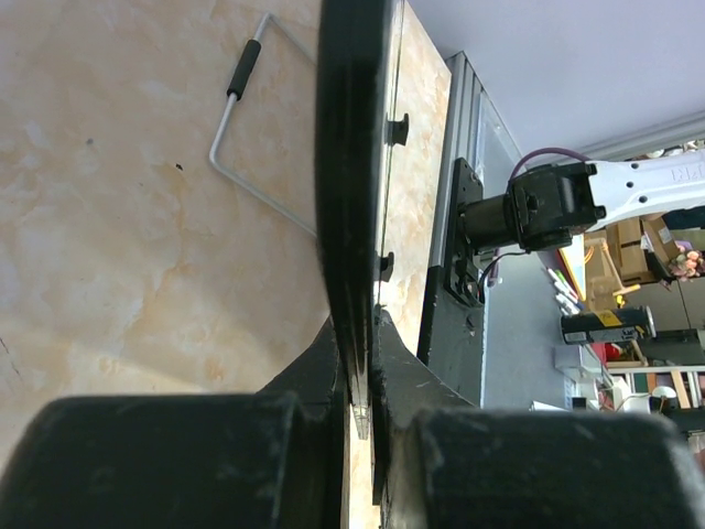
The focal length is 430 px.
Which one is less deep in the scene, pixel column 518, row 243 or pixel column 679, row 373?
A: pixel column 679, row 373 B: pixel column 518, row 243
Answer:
B
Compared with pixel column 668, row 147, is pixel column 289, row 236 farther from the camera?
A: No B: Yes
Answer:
A
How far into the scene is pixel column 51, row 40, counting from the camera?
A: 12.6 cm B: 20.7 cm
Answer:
B
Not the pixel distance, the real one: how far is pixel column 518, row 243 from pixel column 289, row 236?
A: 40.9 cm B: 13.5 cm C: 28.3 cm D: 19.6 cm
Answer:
C
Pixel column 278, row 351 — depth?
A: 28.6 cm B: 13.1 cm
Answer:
A
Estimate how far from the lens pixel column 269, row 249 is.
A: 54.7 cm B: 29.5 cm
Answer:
B
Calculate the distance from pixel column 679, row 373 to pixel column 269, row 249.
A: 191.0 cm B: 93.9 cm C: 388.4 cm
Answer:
C
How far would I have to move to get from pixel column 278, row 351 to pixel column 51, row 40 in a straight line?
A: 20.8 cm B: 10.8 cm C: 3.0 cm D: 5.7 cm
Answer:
A
